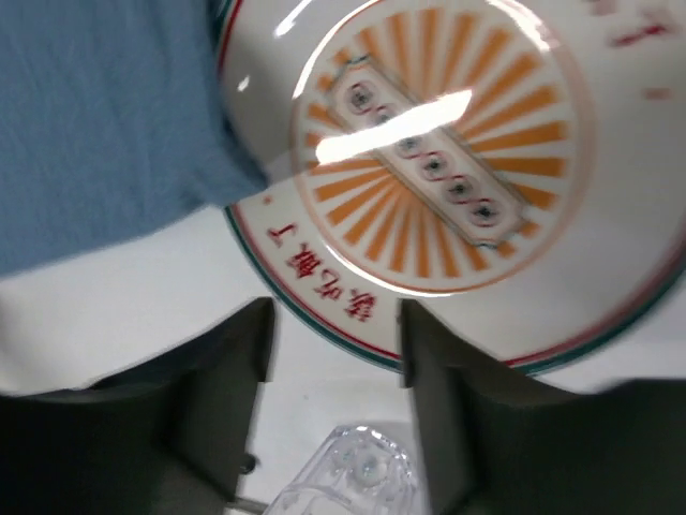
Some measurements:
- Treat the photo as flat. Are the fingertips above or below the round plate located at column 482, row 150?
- below
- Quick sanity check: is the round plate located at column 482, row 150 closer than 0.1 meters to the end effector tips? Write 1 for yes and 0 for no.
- 1
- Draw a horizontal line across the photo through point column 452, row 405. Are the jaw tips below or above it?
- above
